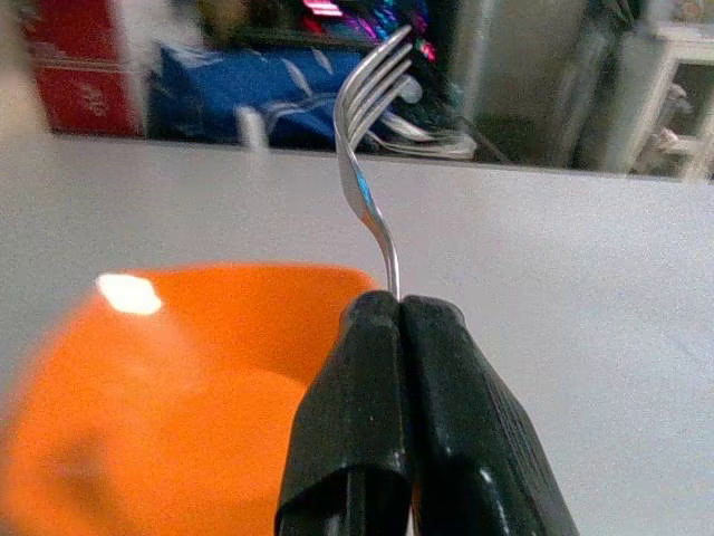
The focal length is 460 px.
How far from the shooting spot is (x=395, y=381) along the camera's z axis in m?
0.067

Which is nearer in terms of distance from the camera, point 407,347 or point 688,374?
point 407,347

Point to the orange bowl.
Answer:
(167, 369)

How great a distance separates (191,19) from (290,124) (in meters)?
0.390

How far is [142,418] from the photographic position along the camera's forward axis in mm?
234

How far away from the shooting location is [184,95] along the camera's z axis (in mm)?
711

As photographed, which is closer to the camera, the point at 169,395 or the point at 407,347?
the point at 407,347

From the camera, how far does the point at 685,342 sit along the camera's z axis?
35.5 cm

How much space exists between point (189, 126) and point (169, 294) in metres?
0.551

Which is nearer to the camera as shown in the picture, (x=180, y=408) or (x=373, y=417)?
(x=373, y=417)

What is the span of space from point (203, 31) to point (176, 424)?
93.6cm

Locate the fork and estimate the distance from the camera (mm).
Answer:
(345, 128), 126 mm

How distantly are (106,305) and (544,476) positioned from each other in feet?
0.816

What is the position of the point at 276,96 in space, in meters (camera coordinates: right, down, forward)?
(-0.129, -0.262, 0.691)

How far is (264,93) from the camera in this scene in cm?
68.6

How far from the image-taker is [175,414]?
0.824 feet

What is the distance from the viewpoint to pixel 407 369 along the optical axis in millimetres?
72

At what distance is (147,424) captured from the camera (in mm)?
236

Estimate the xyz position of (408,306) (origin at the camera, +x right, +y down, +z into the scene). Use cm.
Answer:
(0.9, 0.8, 8.8)
